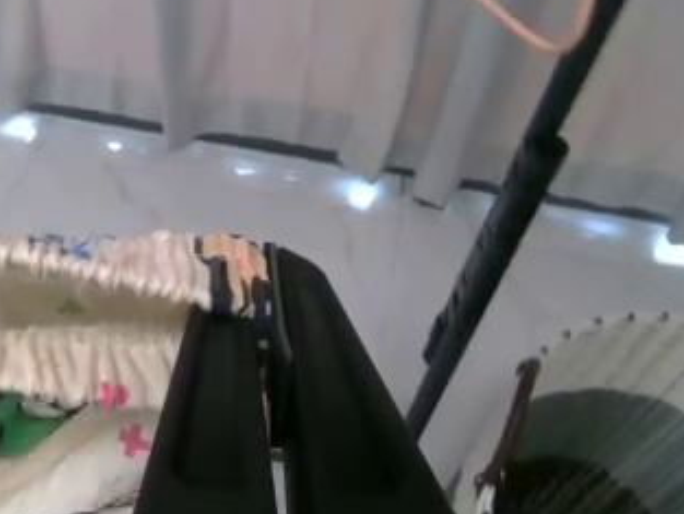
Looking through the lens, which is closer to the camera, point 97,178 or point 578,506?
point 578,506

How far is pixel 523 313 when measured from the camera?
1.369 meters

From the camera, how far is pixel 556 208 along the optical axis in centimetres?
152.8

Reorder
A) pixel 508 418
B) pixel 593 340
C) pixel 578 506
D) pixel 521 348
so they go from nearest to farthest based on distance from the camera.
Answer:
pixel 508 418 → pixel 593 340 → pixel 578 506 → pixel 521 348

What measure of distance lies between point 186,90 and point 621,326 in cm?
97.2

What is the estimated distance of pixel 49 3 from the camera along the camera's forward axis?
1355mm

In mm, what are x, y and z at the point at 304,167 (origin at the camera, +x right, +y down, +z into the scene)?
(-84, -189, 1521)

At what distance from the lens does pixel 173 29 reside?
1353 mm

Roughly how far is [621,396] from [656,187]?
2.287 ft

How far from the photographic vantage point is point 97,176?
4.711ft

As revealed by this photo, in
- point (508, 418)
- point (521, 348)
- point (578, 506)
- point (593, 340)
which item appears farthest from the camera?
point (521, 348)

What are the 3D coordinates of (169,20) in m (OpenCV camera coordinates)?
(-0.330, -0.452, 1.336)

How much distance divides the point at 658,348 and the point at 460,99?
2.039ft

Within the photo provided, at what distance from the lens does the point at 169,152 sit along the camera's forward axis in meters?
1.503

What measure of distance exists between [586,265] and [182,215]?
782mm

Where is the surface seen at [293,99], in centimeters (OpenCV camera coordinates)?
(-10.4, -32.2, 148.0)

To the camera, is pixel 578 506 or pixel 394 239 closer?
pixel 578 506

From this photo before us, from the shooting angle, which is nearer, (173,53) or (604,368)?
(604,368)

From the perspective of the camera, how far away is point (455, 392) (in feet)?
4.059

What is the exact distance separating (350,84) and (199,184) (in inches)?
14.18

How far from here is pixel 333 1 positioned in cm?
132.3

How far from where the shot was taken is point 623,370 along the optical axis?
0.877m

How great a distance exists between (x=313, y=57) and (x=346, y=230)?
0.342 metres
